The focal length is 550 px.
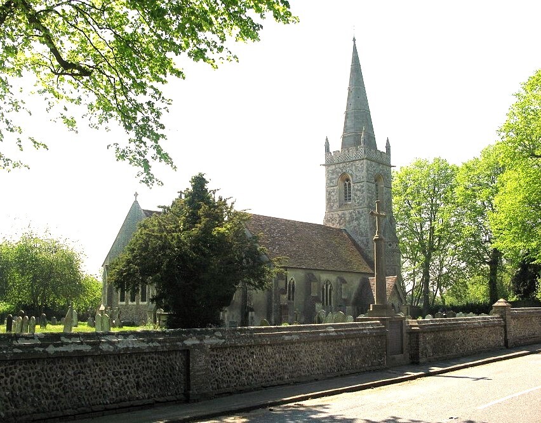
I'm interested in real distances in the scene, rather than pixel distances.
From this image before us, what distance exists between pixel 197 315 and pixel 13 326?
33.8ft

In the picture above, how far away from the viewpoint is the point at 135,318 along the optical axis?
3519 cm

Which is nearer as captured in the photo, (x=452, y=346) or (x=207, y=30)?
(x=207, y=30)

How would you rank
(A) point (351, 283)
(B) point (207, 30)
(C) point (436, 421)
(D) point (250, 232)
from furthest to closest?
(A) point (351, 283)
(D) point (250, 232)
(B) point (207, 30)
(C) point (436, 421)

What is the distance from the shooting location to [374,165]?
49.7 m

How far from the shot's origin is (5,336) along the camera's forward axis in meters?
8.34

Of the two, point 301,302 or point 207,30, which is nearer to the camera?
point 207,30

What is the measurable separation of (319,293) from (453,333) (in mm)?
20238

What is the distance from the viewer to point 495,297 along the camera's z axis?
145 feet

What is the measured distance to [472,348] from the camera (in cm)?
1989

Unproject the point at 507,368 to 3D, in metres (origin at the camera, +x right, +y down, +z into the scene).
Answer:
(6.97, 4.60, 16.14)

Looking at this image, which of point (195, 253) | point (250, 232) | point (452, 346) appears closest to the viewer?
point (452, 346)

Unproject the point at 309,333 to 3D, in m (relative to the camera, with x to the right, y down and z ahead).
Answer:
(0.95, 2.95, 13.34)

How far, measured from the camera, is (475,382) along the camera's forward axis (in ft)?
43.3

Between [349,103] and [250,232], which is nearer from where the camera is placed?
[250,232]

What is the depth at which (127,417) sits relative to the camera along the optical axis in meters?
8.98

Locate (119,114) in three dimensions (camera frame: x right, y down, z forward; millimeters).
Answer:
(-3835, -2452, 13914)

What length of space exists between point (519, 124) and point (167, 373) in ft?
81.2

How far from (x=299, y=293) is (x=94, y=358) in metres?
28.7

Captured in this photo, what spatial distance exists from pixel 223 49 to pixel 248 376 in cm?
731

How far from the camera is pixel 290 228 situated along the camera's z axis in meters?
42.1

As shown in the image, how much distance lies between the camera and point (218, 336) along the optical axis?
36.8ft

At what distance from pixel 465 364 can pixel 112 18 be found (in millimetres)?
13745
